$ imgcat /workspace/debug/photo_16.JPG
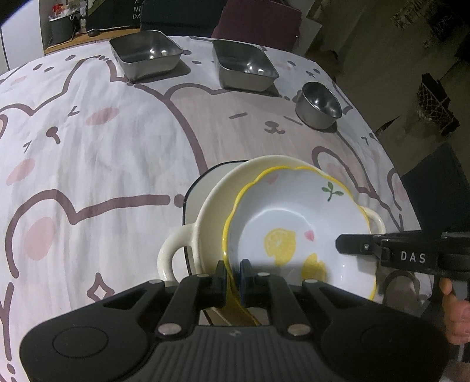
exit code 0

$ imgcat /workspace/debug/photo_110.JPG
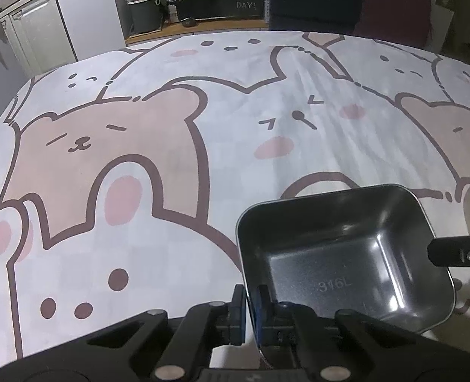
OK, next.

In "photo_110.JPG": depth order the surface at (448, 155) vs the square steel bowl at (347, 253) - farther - the surface at (448, 155)
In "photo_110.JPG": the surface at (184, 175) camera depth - 11.8 inches
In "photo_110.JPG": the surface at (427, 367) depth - 1.9 inches
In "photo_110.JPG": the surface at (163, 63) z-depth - 18.1 inches
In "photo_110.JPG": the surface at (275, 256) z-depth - 7.9 inches
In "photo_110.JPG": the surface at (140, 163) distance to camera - 12.4 inches
